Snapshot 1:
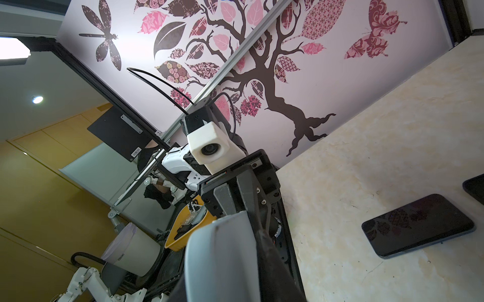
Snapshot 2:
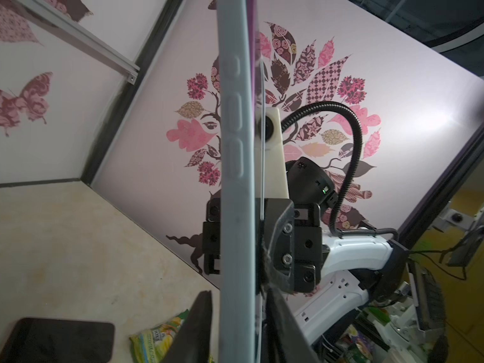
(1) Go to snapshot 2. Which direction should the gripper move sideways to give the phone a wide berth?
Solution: Right.
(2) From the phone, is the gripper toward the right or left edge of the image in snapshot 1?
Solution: Left.
